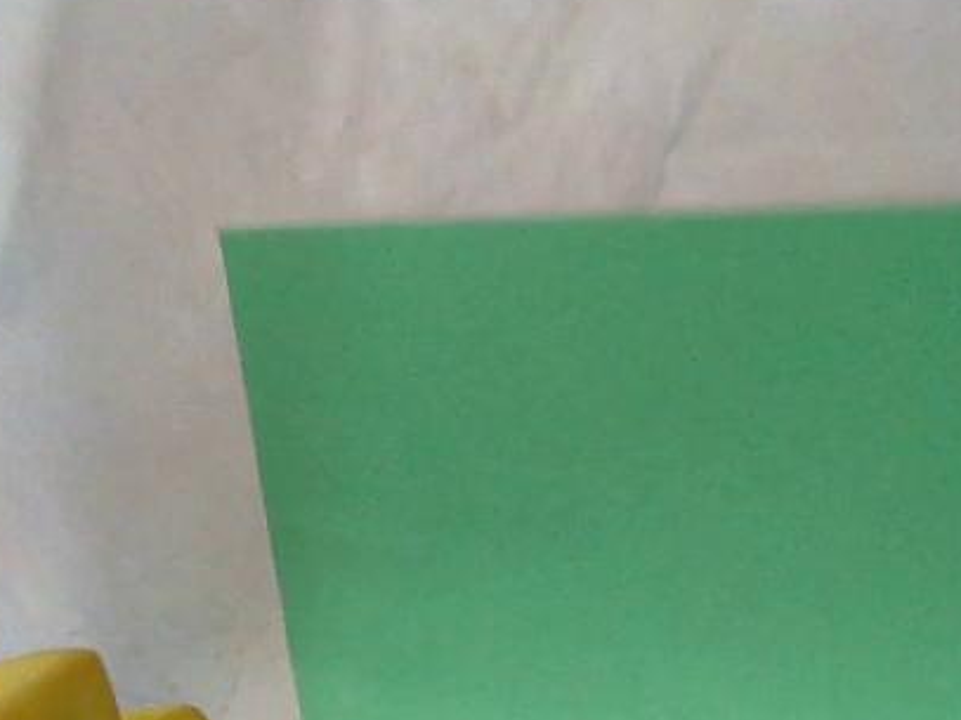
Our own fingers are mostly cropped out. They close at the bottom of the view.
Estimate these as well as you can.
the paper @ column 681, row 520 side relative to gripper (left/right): Right.
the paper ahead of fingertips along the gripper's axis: 0.085 m.
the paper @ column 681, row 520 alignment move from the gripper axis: Right: 0.023 m, then down: 0.042 m.
